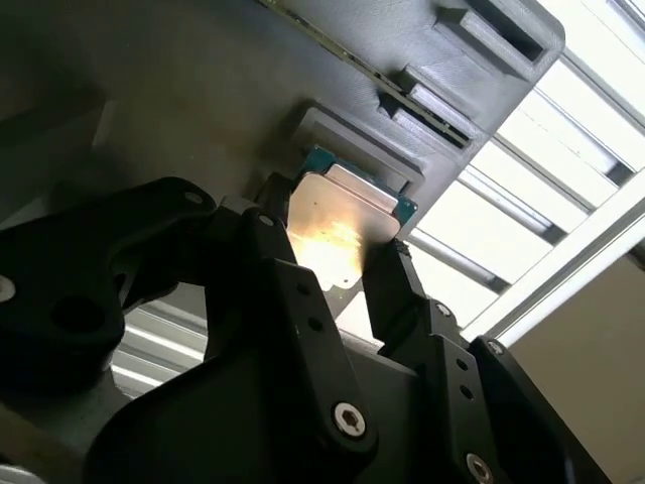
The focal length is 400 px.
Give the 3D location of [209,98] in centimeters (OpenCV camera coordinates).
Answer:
(-4.6, -5.8, 16.1)

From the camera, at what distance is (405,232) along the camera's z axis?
7.67 inches

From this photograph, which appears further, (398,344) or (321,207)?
(321,207)

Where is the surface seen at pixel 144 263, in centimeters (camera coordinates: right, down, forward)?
(-4.3, 0.5, 9.7)

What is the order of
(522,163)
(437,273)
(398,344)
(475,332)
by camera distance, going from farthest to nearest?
(475,332), (437,273), (522,163), (398,344)

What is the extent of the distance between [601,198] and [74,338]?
22.8 centimetres

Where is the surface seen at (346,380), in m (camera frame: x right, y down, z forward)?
(0.004, 0.024, 0.069)

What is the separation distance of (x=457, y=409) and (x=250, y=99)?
13.5 cm

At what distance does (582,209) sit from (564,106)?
5.7 cm

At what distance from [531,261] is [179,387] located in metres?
0.207

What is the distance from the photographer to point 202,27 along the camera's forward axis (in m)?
0.147

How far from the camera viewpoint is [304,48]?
0.498 feet

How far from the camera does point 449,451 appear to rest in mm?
67

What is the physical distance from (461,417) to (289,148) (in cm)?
12.8

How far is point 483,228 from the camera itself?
0.206m

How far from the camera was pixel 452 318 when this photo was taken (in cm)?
12.2

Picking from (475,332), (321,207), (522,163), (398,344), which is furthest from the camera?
(475,332)

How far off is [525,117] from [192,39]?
143 mm

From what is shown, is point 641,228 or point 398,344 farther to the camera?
point 641,228

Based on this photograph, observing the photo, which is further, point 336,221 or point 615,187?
point 615,187

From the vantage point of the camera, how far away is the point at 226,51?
152 mm

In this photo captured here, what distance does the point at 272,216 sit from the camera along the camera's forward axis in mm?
118

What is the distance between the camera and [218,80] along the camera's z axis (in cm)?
15.7
